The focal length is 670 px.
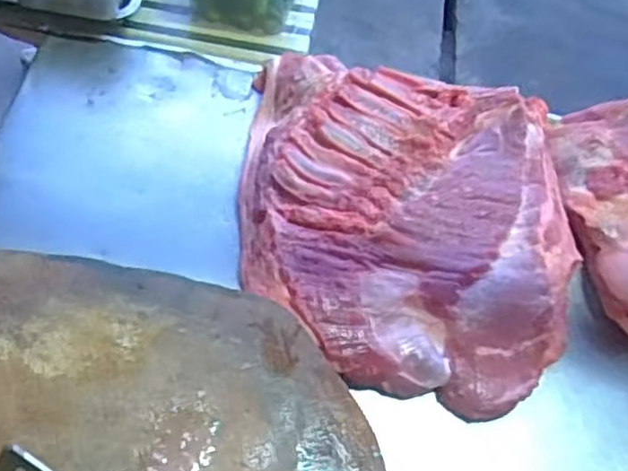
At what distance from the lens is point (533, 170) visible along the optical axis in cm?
78.3

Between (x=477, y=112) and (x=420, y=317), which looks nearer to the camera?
(x=420, y=317)

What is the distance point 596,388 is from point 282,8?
22.05 inches

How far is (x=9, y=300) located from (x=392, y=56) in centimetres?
154.4

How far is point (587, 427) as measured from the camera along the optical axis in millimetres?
720

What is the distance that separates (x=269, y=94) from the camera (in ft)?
2.616

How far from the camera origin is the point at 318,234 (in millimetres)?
698

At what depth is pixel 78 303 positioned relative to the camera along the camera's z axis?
1.786 ft

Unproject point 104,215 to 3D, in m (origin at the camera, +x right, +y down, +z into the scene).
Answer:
(-0.229, -0.022, 0.704)

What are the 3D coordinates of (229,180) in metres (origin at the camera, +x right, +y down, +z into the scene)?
(-0.097, -0.061, 0.749)

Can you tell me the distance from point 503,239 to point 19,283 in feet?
1.562

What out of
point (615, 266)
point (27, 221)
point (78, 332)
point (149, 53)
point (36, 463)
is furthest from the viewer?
point (149, 53)

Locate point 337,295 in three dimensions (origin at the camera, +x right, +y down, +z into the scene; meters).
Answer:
(0.018, 0.057, 0.660)

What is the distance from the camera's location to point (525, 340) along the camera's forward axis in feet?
2.274

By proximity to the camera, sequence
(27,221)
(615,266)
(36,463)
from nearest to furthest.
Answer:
(36,463) → (27,221) → (615,266)

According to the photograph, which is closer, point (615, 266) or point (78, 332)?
point (78, 332)

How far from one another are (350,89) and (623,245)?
32.1cm

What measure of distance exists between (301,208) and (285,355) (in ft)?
0.622

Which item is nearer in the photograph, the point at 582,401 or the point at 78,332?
the point at 78,332

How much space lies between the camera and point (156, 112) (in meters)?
0.780

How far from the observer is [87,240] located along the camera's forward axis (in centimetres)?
68.8

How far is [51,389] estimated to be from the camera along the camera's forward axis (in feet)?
1.652

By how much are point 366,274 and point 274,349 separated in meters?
0.158
